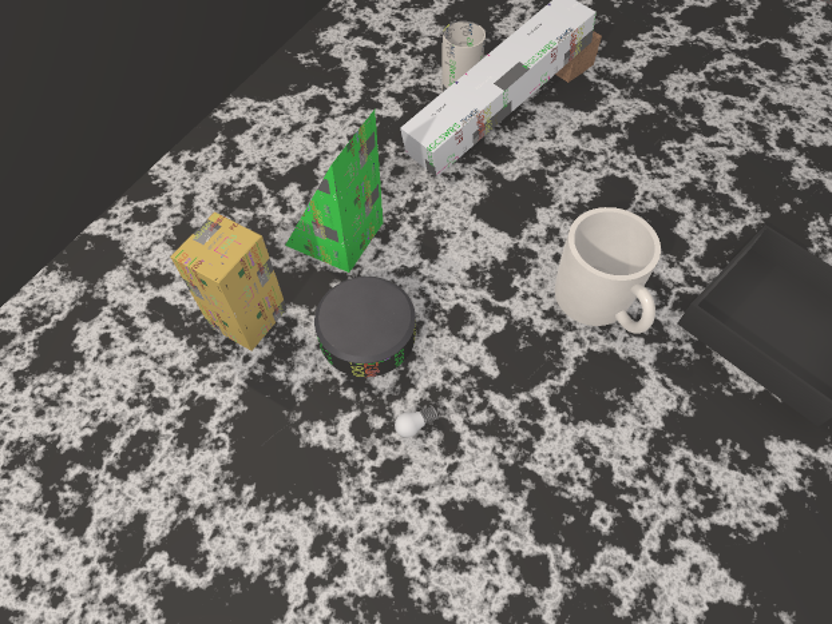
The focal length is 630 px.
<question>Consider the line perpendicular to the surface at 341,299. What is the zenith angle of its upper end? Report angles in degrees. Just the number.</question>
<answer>0</answer>
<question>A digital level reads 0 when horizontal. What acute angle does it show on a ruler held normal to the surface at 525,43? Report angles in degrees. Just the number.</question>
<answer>80</answer>
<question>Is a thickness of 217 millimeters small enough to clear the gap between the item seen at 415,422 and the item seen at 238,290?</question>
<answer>No</answer>
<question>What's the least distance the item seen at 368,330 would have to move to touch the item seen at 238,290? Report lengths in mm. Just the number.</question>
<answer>36</answer>
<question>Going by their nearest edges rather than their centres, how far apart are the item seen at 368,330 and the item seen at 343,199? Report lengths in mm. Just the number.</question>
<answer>28</answer>
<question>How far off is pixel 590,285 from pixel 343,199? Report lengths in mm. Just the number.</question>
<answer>213</answer>
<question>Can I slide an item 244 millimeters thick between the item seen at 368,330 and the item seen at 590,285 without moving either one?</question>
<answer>No</answer>
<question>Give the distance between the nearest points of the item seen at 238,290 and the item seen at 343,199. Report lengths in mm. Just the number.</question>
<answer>57</answer>
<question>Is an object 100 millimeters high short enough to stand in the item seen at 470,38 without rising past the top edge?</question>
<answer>No</answer>
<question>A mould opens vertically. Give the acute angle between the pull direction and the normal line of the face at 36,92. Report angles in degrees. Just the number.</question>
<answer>90</answer>
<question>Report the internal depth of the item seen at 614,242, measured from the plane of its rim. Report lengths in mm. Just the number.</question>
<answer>73</answer>
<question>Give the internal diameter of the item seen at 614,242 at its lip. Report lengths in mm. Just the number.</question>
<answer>65</answer>
